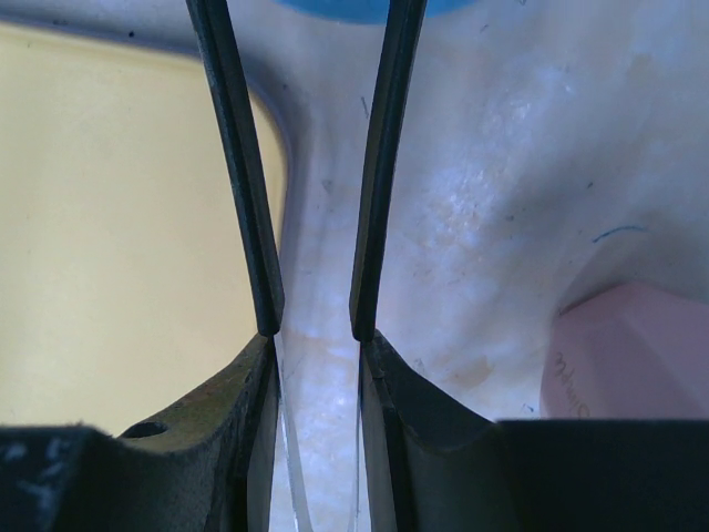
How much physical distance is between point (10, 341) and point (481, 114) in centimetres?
22.8

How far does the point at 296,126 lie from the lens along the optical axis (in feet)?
0.550

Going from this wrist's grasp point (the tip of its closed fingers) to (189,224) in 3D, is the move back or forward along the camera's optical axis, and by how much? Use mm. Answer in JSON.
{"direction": "forward", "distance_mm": 33}

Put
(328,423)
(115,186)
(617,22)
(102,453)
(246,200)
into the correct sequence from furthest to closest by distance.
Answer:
(328,423), (115,186), (617,22), (246,200), (102,453)

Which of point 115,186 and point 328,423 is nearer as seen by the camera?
point 115,186

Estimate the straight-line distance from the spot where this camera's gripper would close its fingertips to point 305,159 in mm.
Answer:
65

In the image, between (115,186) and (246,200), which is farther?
(115,186)

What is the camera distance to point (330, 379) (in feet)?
0.739

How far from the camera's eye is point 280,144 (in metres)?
0.160

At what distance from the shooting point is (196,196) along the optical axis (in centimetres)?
17.6

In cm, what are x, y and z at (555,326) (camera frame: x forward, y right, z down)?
(19.2, 7.9, 2.4)

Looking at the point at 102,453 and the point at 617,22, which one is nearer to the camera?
the point at 102,453

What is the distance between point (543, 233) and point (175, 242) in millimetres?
141

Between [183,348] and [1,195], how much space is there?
0.308 feet

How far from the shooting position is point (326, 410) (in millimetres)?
236

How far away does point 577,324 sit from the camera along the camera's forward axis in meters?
0.178

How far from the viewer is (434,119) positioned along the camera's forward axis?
0.536 ft

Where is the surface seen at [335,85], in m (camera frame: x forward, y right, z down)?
(0.160, -0.007, -0.060)

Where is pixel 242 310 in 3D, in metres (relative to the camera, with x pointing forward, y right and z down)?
(0.200, -0.047, 0.019)

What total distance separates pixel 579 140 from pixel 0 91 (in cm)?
19.9

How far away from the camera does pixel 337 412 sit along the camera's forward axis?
0.775 feet

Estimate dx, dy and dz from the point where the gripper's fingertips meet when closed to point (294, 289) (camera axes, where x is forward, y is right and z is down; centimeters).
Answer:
(5.3, -1.6, -1.1)

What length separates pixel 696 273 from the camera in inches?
7.30

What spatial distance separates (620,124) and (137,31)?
0.163 metres

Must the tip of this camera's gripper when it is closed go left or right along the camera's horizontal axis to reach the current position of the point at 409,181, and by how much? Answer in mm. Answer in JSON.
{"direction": "right", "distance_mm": 29}

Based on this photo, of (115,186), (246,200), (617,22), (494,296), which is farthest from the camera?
(494,296)

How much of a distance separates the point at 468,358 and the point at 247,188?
142 millimetres
